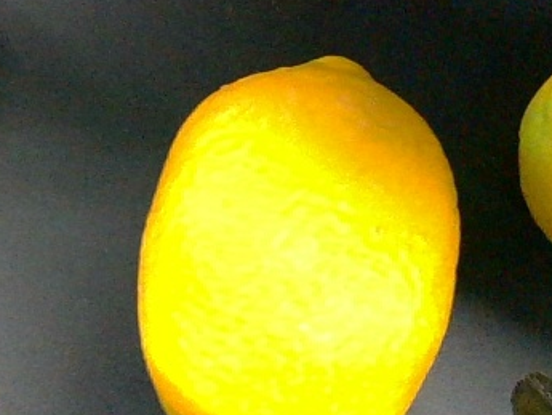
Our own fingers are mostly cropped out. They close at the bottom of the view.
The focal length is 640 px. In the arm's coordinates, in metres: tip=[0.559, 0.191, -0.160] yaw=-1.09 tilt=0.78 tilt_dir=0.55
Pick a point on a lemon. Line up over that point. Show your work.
Lemon: at (301, 278)
Going straight down, the gripper lands at: (245, 396)
Offset right in the image: about 0.008 m
Offset up in the image: about 0.018 m
Image right, in the arm's axes = (cos(yaw), sin(yaw)) = (cos(-1.09), sin(-1.09)) = (0.462, -0.887)
Image up, in the arm's axes = (-sin(yaw), cos(yaw)) = (0.887, 0.462)
Move = offset right * image right + offset up * image up = 0.008 * (0.462, -0.887) + 0.018 * (0.887, 0.462) = (0.020, 0.001) m
New position = tip + move = (0.559, 0.191) + (0.020, 0.001) = (0.579, 0.192) m
Distance to move = sqrt(0.020^2 + 0.001^2) = 0.02002 m
Lined up before moving (within 0.02 m)? 0.02002 >= 0.02, so no
